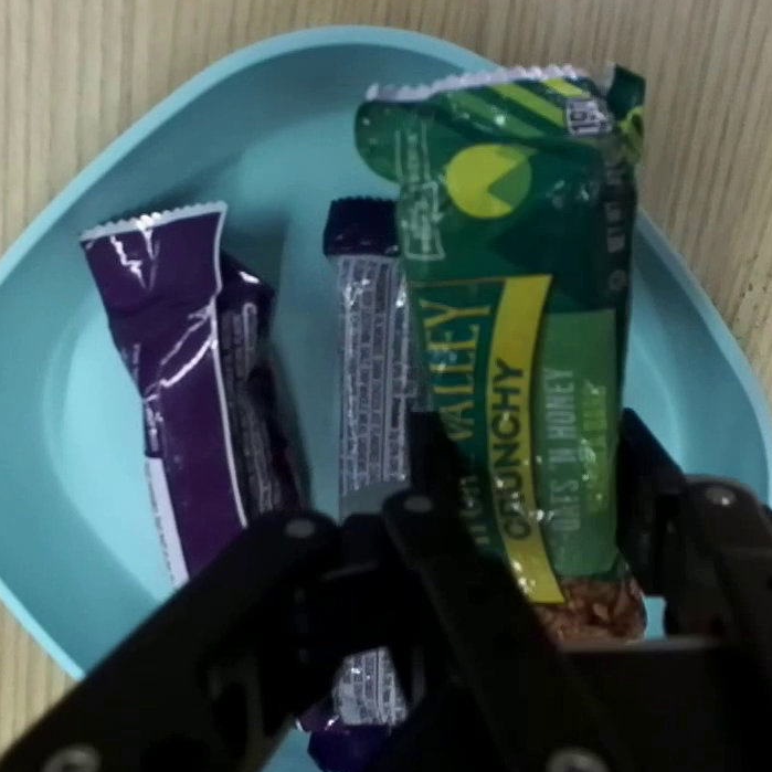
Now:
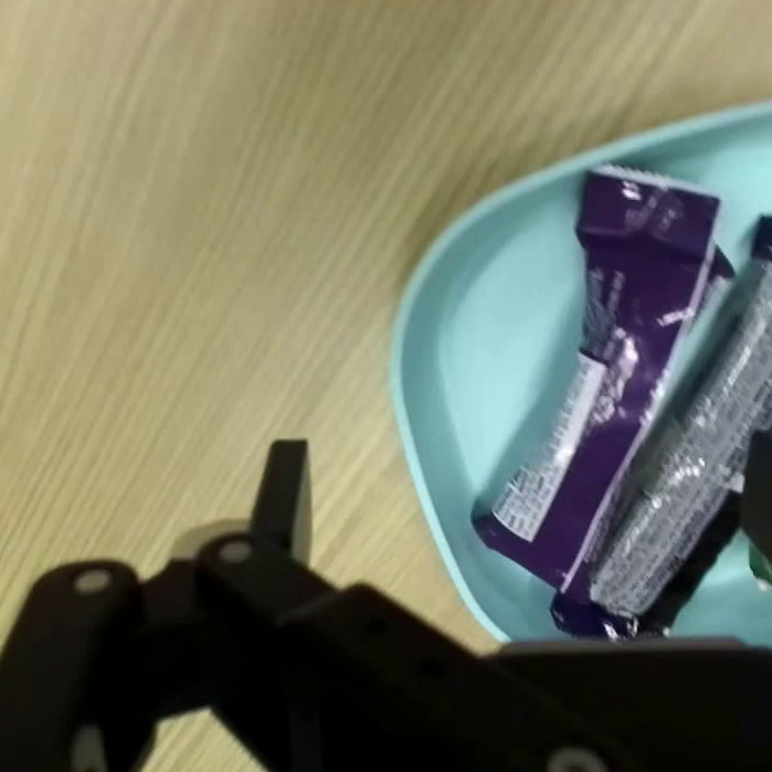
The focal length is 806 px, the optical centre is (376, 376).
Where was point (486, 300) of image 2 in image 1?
[90, 419]
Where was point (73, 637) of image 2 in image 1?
on the gripper
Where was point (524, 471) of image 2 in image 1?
hidden
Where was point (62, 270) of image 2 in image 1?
out of view
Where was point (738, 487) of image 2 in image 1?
hidden
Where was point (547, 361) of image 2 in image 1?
hidden
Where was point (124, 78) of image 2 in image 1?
out of view
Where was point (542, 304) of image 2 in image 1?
hidden
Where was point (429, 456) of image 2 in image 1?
[82, 623]
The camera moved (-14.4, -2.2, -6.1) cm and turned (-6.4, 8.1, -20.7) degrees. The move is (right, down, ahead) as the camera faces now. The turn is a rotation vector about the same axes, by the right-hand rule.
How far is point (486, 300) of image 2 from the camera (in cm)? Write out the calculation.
In image 1: (90, 419)
Lens distortion: small
Without the rotation = (90, 419) rotated by (6.4, -8.1, 20.7) degrees = (-26, 198)
Shift in x = -26 - 486 = -512 px
Pixels from centre = -26 - 376 = -402 px
Depth = (focal length · move right - pixels from centre · move ahead) / shift = (806 · (-14.4) - (-402) · (-6.1)) / (-512) = (-11606.4 - 2452.2) / (-512) = -14058.6 / (-512) = 27.5 cm
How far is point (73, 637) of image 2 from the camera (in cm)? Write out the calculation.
In image 1: it moves with the camera, so can't triangulate
Estimated depth ≈ 9.4 cm
